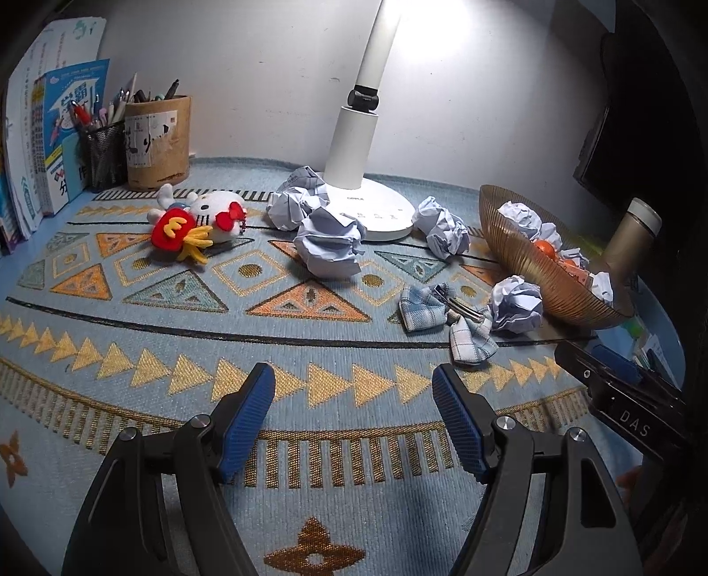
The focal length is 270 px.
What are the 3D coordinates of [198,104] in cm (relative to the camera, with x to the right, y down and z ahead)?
(-21.7, -27.1, 27.0)

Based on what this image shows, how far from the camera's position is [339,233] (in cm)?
19.3

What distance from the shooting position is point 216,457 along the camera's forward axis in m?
0.06

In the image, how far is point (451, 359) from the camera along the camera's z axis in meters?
0.18

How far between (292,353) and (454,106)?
1.320 feet

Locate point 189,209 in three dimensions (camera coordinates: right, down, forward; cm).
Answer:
(-13.8, -7.3, 19.4)

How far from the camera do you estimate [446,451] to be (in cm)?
13.0

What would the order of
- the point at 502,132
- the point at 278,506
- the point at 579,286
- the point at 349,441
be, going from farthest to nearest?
1. the point at 502,132
2. the point at 579,286
3. the point at 349,441
4. the point at 278,506

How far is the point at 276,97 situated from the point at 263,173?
11.4 cm

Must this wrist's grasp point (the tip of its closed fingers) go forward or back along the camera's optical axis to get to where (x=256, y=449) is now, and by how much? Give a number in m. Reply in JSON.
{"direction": "back", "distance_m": 0.019}

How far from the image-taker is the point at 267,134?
1.071ft

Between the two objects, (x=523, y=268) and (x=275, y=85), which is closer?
(x=523, y=268)

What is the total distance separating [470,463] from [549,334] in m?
0.24

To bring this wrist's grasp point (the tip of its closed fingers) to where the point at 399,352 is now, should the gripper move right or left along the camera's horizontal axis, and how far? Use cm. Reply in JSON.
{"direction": "right", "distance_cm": 3.3}

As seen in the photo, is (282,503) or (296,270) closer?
(282,503)

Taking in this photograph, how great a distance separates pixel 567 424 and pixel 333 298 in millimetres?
224

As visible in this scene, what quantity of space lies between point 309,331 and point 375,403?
0.06 metres

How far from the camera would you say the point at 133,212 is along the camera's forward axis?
225mm

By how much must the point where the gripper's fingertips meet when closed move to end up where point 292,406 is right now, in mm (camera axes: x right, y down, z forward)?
(-31, 24, 3)

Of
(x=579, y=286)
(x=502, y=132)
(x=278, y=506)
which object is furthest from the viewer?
(x=502, y=132)

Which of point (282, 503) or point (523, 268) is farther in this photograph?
point (523, 268)

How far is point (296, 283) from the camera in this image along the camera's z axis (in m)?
0.20

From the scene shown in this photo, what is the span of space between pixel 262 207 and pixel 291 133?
14.3 centimetres

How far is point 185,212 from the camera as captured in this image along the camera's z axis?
0.607 feet

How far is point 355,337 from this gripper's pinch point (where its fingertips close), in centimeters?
4.9

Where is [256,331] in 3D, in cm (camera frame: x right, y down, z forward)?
(-5.9, 2.2, 16.3)

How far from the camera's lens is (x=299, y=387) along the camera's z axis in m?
0.14
